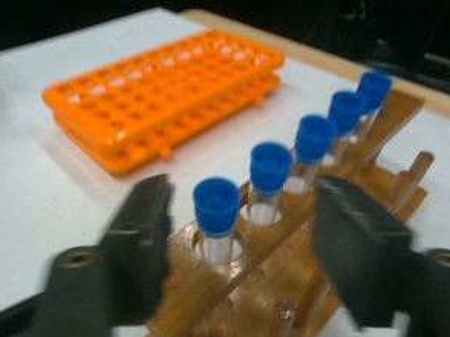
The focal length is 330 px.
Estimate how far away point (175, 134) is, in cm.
32.0
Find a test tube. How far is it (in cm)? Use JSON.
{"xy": [271, 158], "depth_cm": 13.3}
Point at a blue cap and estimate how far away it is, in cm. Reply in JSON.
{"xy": [215, 195], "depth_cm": 10.9}
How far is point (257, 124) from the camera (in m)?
0.36
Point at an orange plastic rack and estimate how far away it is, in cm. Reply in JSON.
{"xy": [132, 107], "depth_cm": 30.1}
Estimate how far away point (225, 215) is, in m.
0.10
